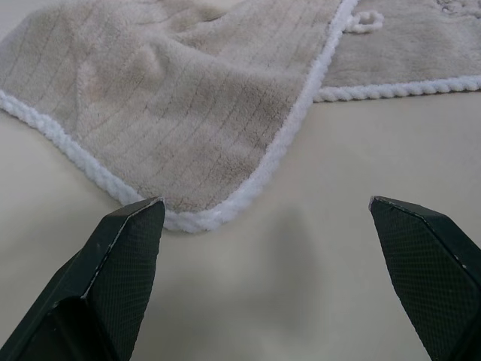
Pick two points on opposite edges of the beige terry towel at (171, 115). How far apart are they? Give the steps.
Actual span ≈ 16.6 cm
Opposite edges: (14, 115), (304, 115)
Span in pixels = 304 - 14 = 290 px
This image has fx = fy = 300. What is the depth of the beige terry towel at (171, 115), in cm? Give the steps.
Distance from the camera = focal length · actual span / span in pixels = 300 · 16.6 / 290 = 17.2 cm
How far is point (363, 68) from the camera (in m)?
0.197
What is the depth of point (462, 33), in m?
0.223
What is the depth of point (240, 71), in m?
0.173
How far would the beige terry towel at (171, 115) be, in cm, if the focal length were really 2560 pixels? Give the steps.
Distance from the camera = focal length · actual span / span in pixels = 2560 · 16.6 / 290 = 146.5 cm
